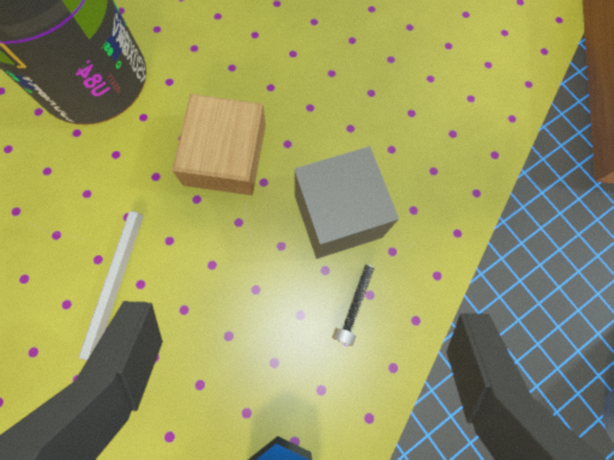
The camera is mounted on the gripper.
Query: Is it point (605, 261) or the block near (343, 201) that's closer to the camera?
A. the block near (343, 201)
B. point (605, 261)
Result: A
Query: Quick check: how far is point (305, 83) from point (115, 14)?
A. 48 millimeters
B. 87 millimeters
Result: B
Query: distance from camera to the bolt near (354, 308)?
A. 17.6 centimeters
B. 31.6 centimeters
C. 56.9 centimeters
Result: A
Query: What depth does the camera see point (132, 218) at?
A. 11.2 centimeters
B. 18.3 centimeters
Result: B
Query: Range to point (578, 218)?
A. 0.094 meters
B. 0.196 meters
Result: B
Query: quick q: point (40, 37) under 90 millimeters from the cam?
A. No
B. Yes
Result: A
